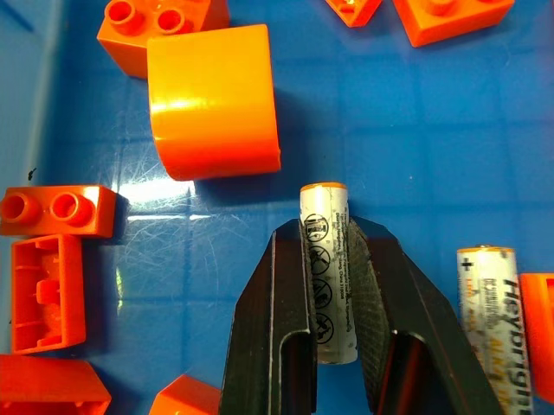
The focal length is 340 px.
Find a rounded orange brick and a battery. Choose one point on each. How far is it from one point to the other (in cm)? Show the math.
Rounded orange brick: pixel (214, 100), depth ≈ 8.7 cm
Battery: pixel (328, 268), depth ≈ 9.3 cm
Difference across the image ≈ 5.3 cm
Depth difference = 9.3 − 8.7 = 0.6 cm
Straight-line distance = √(difference across the image² + depth difference²) = √(5.3² + 0.6²) = 5.3 cm
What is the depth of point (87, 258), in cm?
11.1
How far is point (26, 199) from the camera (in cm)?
10.0
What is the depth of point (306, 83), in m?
0.12
